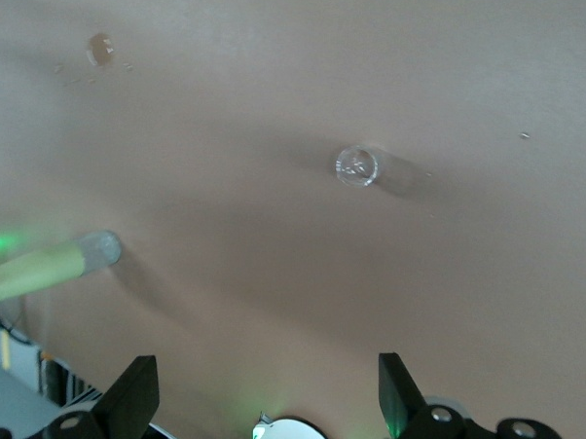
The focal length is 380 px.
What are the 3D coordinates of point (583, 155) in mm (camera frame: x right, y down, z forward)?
(316, -70, 405)

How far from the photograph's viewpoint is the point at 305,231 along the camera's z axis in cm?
57.4

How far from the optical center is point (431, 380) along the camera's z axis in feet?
1.771

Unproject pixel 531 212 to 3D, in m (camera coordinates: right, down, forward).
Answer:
(0.280, -0.008, 0.439)

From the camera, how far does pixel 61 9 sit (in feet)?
2.260

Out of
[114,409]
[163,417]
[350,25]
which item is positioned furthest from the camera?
[163,417]

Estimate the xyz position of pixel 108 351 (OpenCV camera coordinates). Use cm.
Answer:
(-42.7, 30.7, 86.5)

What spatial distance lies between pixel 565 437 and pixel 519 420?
1.737ft

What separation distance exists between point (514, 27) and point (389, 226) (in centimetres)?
26.7

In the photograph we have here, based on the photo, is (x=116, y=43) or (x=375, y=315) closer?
(x=375, y=315)

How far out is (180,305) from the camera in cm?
72.6

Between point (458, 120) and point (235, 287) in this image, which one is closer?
point (458, 120)

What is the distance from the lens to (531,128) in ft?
1.378

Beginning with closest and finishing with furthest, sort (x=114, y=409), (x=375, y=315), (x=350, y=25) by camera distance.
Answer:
(x=114, y=409) → (x=350, y=25) → (x=375, y=315)

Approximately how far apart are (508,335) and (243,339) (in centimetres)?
42.1

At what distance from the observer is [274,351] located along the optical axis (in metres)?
0.653

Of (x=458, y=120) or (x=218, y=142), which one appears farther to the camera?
(x=218, y=142)

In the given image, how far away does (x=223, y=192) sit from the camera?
0.624 m

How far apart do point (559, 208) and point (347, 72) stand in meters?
0.303

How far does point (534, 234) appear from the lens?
44.2cm

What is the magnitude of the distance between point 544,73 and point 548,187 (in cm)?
12.5

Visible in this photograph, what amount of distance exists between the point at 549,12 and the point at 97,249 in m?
0.774

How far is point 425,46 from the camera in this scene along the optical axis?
44.8cm
